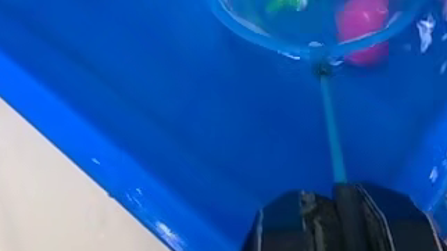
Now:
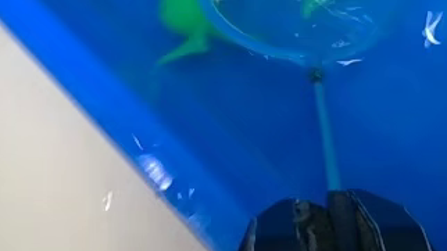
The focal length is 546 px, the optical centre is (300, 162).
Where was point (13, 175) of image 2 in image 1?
[23, 218]
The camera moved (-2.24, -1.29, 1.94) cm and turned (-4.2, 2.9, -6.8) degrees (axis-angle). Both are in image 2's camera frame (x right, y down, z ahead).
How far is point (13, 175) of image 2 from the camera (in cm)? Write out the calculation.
In image 1: (23, 218)
Lens distortion: small
Without the rotation = (23, 218) rotated by (4.2, -2.9, 6.8) degrees = (-14, 143)
Disparity in y = 143 − 175 = -32 px
Pixels from centre = 143 − 162 = -19 px
Depth = (focal length × move down − pixels from centre × move ahead) / disparity = (546 × (-1.29) − (-19) × 1.94) / (-32) = (-704.34 − (-36.86)) / (-32) = -667.48 / (-32) = 20.9 cm
